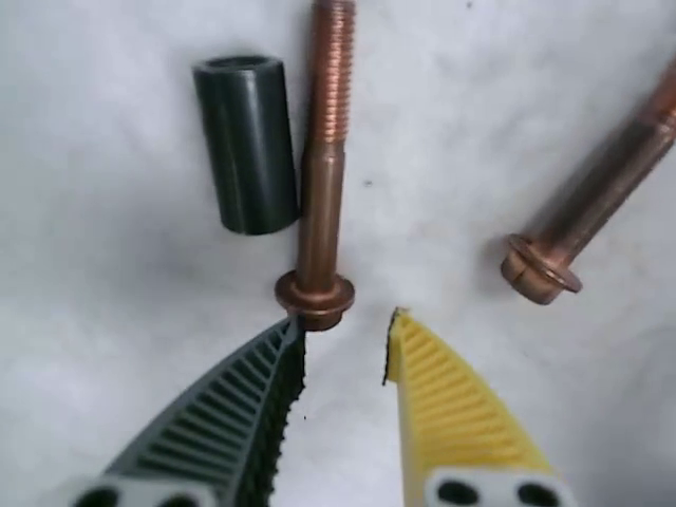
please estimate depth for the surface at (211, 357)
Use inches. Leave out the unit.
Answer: 5.7
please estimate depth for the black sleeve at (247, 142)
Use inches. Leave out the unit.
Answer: 3.7
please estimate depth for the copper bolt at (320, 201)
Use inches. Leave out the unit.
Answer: 4.2
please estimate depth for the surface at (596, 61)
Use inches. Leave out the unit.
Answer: 3.9
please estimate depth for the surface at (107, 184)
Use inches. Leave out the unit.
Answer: 4.5
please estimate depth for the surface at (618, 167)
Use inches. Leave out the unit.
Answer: 4.0
